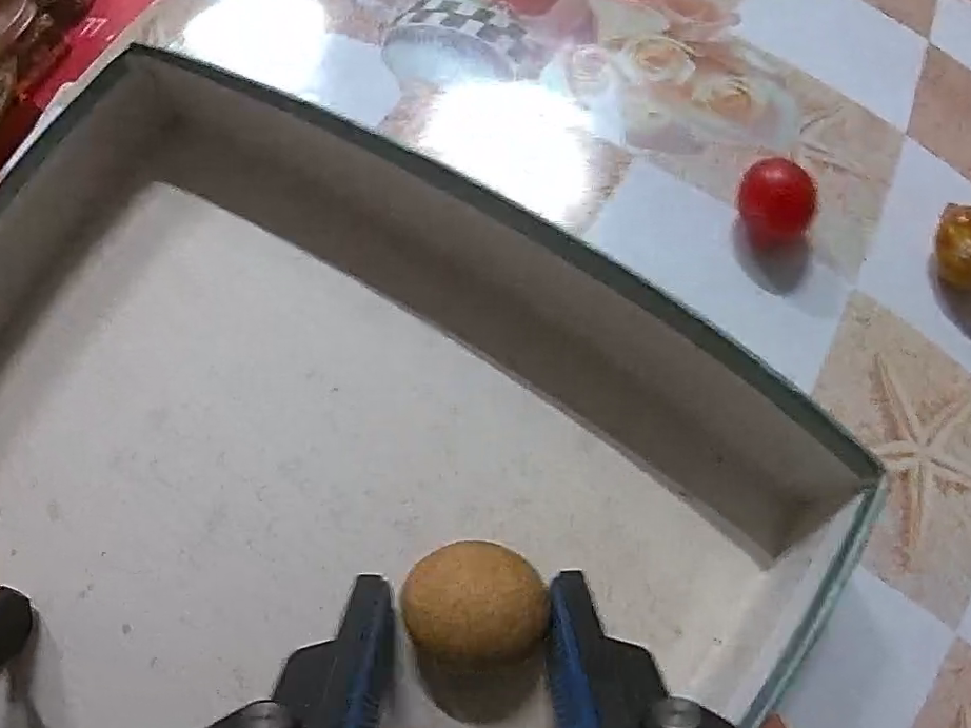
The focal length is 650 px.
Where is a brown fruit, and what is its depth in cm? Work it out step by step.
Position in the image: (472, 605)
Opposite edges: (400, 602), (548, 602)
Size in the image = 548 − 400 = 148 px
Actual size ≈ 2.6 cm
Depth = focal length × actual size ÷ size in the image = 650 × 2.6 ÷ 148 = 11.4 cm
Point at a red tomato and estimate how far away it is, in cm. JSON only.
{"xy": [776, 191], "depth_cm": 13.2}
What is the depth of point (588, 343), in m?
0.135
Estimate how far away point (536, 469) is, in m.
0.137
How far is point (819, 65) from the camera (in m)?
0.159
